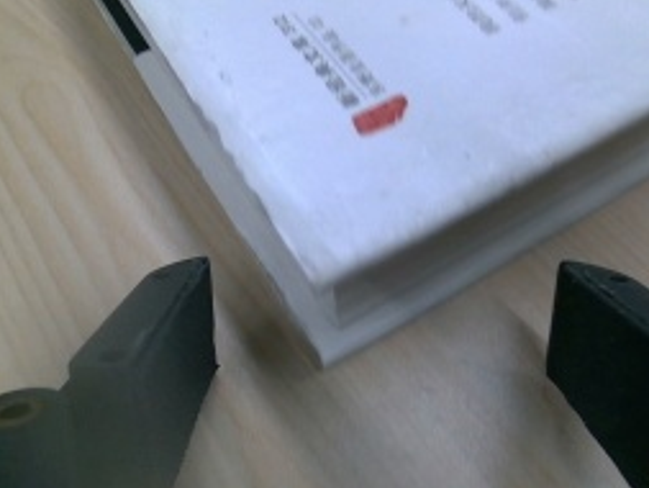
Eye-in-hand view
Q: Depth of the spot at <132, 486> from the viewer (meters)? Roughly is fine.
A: 0.07 m
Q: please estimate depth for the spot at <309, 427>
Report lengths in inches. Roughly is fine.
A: 4 in
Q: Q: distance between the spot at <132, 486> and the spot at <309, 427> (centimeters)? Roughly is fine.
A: 4 cm
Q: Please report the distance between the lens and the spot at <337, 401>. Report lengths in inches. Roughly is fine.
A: 4 in
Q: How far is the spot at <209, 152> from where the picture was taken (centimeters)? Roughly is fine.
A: 14 cm
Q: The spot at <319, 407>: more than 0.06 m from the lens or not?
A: yes
